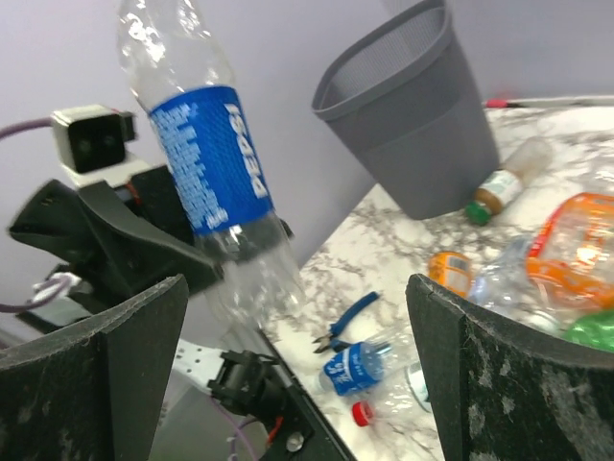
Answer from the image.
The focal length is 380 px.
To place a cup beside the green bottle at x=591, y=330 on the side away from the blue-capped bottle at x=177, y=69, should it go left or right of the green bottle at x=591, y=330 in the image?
right

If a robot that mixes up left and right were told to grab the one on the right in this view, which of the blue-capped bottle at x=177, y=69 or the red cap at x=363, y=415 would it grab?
the blue-capped bottle

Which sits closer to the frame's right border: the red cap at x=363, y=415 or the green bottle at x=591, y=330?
the green bottle

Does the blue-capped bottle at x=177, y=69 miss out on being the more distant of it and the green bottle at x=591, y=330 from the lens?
yes

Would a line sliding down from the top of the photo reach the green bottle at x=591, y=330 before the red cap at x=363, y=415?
yes

